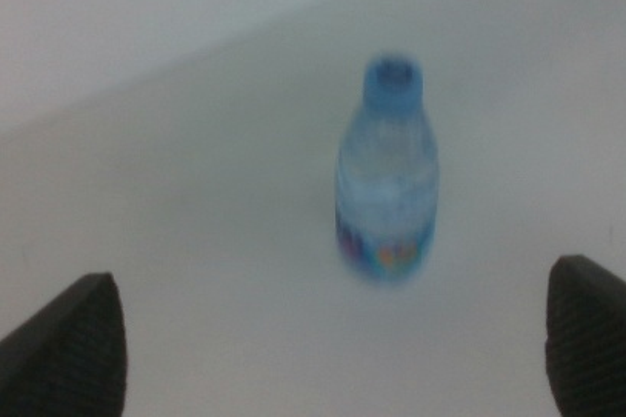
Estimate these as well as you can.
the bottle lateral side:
Right
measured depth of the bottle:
380 millimetres
